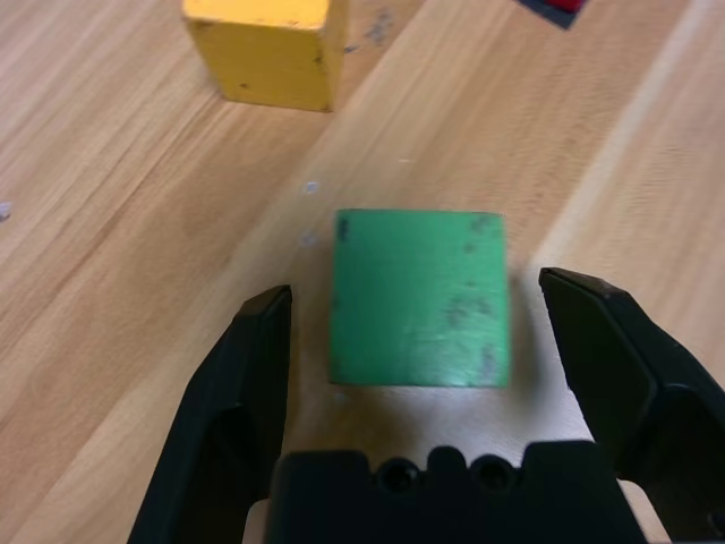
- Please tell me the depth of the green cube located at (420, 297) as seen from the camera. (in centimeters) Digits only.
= 10.8
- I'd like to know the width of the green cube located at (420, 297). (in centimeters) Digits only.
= 4.2
